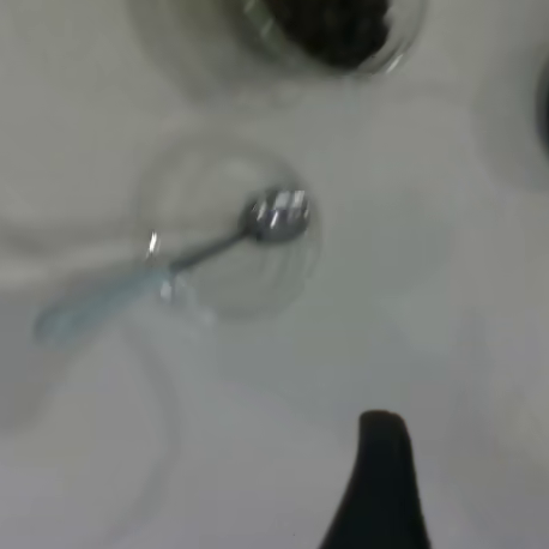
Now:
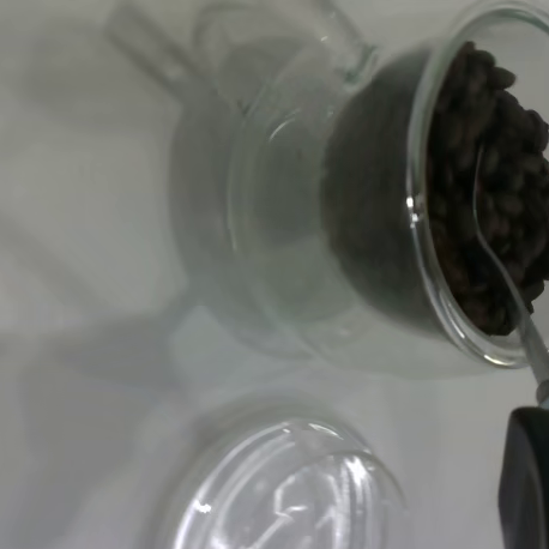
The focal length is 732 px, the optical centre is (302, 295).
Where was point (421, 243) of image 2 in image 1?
out of view
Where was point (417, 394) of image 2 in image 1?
[346, 157]
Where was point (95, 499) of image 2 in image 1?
[89, 156]
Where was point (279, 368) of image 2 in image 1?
[227, 106]
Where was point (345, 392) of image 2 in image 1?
[282, 138]
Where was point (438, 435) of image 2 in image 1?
[364, 193]
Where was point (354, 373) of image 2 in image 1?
[290, 126]
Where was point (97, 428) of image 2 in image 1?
[91, 110]
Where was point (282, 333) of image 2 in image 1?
[230, 81]
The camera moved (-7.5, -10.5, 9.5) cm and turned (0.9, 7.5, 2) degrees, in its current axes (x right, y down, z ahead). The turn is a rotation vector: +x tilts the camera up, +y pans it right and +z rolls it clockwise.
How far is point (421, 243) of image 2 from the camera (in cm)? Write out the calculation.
In image 1: out of view, so can't triangulate
Depth by eye ≈ 16.0 cm
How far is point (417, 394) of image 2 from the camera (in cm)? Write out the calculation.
In image 1: (346, 157)
Lens distortion: small
With the camera's turn undone = (346, 157) rotated by (-0.9, -7.5, -2) degrees = (245, 169)
Disparity in y = 169 − 394 = -225 px
Pixels from centre = 169 − 295 = -126 px
Depth = (focal length × move down − pixels from centre × move ahead) ÷ disparity = (732 × (-10.5) − (-126) × 9.5) ÷ (-225) = (-7686 − (-1197)) ÷ (-225) = -6489 ÷ (-225) = 28.8 cm
